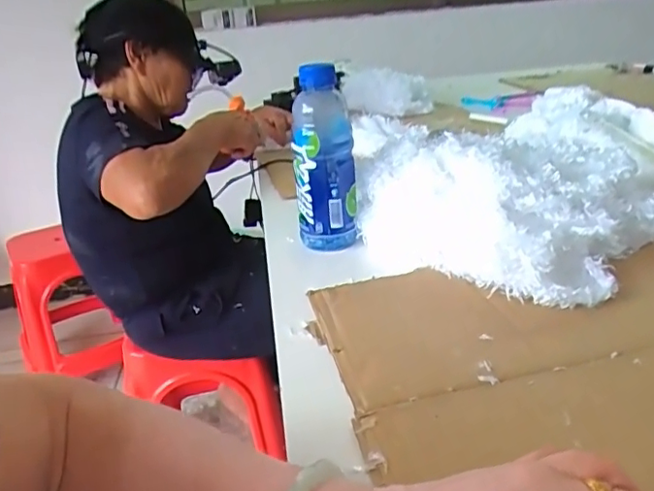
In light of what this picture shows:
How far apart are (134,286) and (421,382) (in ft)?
2.45

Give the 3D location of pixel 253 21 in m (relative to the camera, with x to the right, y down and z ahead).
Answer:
(-0.352, -1.074, 2.684)

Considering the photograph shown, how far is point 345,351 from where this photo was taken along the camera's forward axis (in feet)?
1.57

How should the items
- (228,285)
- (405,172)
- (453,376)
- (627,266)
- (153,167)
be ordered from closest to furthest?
(453,376) → (627,266) → (405,172) → (153,167) → (228,285)

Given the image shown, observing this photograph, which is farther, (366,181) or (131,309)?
(131,309)

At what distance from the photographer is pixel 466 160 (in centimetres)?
60.9

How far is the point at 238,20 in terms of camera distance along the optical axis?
2660 mm

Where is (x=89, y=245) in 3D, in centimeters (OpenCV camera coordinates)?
(-43.7, 0.1, 102.9)

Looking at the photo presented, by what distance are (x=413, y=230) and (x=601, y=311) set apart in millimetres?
214

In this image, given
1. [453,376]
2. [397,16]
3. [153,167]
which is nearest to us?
[453,376]

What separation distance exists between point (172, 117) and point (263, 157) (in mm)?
214

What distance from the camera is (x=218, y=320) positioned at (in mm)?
1089

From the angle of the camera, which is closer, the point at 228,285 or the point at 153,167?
the point at 153,167

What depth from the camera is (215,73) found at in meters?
1.24

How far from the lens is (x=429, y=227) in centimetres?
62.0

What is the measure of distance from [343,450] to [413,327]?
0.15m

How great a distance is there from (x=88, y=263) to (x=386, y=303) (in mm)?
731

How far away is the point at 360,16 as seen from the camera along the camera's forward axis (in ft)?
8.36

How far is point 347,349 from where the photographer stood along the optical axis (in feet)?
1.58

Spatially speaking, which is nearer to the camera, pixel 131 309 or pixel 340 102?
pixel 340 102

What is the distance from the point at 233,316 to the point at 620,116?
0.80 m

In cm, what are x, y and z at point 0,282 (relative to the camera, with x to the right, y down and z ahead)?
(-138.3, 15.8, 236.6)

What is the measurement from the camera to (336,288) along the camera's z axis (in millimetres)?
586
